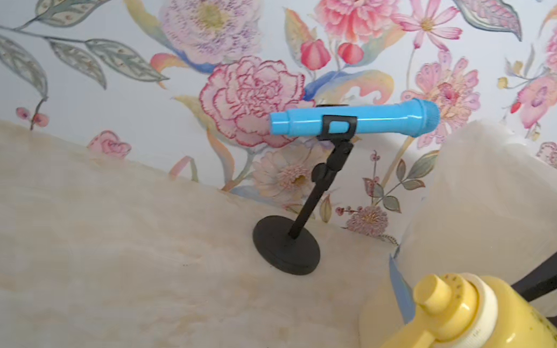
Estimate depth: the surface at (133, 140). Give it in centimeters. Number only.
56.2
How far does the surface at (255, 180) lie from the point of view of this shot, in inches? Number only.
24.4
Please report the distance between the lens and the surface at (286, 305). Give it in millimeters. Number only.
467
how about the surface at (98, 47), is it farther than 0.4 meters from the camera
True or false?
true
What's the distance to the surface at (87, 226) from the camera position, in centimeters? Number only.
44.3
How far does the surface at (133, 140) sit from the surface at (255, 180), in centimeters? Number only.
18.1
